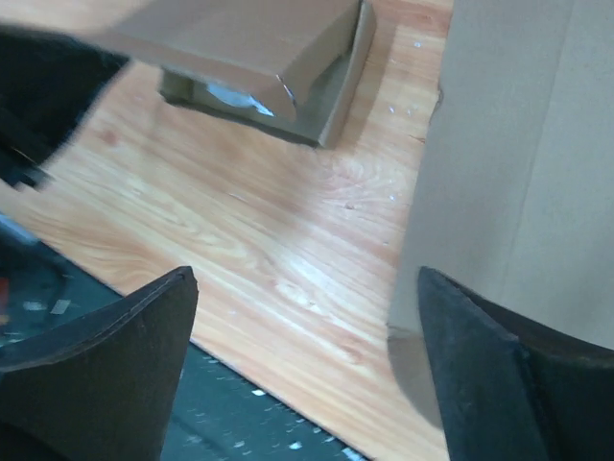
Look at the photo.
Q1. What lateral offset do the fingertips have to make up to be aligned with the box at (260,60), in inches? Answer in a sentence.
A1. The sideways correction needed to align the end effector with the box at (260,60) is 0.6 inches left.

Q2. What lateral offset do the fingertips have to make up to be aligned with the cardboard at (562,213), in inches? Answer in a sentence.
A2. The sideways correction needed to align the end effector with the cardboard at (562,213) is 5.7 inches right.

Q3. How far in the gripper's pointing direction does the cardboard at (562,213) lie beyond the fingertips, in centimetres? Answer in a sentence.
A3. The approach depth from the fingertips to the cardboard at (562,213) is about 6.5 centimetres.

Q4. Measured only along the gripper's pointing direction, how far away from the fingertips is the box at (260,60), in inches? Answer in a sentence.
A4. In the gripper's forward direction, the gap from the tips to the box at (260,60) measures 4.2 inches.

